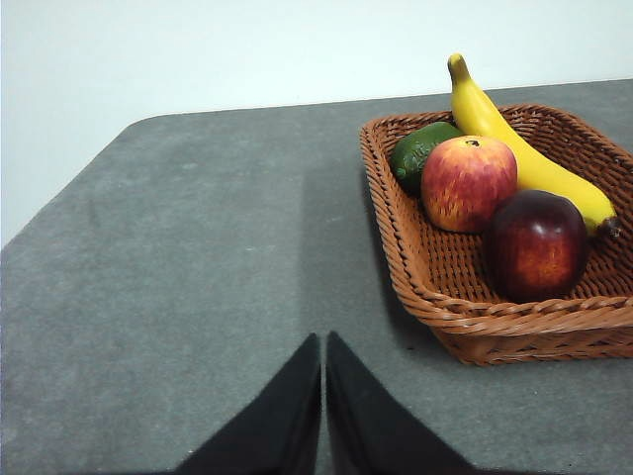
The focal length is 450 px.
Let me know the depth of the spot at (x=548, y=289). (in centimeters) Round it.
26
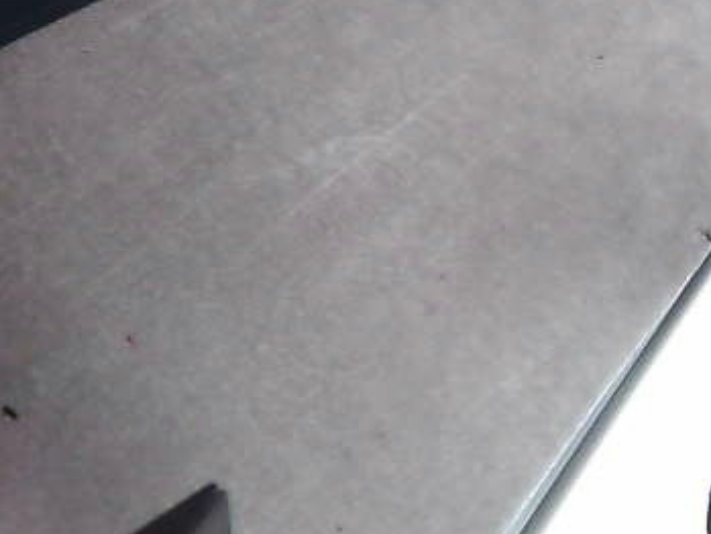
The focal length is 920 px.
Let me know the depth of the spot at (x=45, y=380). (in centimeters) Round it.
31
